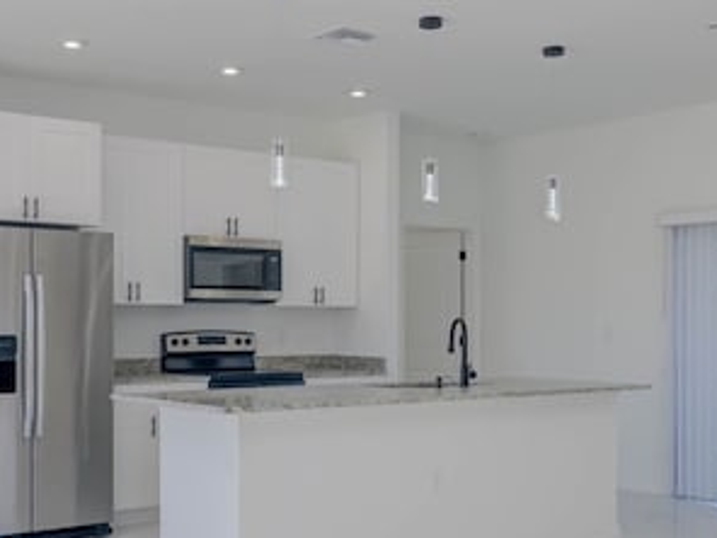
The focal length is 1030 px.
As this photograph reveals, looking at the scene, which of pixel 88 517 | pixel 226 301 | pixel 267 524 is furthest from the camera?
pixel 226 301

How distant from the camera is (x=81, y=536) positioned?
18.6 feet

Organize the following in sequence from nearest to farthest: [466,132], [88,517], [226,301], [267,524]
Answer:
[267,524] → [88,517] → [226,301] → [466,132]

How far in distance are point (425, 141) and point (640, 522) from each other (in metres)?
3.34

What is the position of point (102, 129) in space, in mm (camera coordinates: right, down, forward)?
(-1622, -883, 6451)

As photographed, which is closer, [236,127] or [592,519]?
[592,519]

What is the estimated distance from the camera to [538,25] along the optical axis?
529 centimetres

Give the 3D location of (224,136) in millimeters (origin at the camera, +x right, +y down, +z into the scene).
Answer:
(-953, -929, 7248)

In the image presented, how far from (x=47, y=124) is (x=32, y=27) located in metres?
0.78

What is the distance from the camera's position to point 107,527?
577cm

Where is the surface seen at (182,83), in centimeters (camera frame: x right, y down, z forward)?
(-111, -116, 645)

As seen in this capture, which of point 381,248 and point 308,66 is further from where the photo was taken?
point 381,248

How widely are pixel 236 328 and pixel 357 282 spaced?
98 centimetres

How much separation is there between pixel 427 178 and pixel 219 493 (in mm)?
1795

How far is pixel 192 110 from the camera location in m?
7.10

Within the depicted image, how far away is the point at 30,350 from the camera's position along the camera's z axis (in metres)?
5.39

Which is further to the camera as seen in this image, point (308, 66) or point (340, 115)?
point (340, 115)

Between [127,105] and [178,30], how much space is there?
63.8 inches

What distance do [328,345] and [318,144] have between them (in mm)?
1505

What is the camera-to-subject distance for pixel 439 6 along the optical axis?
194 inches

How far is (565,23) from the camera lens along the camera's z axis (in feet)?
17.2

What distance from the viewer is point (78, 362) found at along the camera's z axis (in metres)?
5.61

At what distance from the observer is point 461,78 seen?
6428 millimetres
